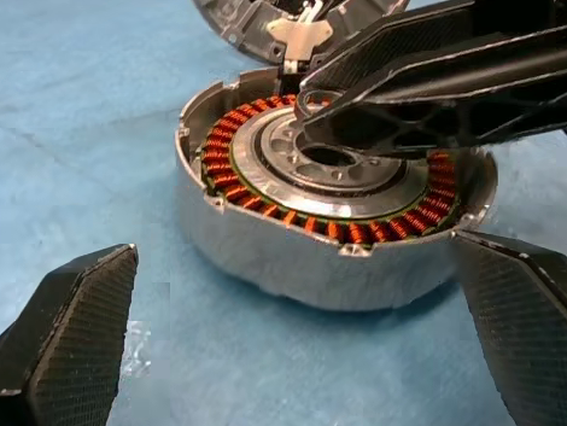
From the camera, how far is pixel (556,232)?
17.2cm.
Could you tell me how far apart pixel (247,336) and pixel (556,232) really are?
11.6cm.
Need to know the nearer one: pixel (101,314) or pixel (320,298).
Pixel (101,314).
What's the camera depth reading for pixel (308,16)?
16.6cm.
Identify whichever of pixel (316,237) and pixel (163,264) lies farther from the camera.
Pixel (163,264).
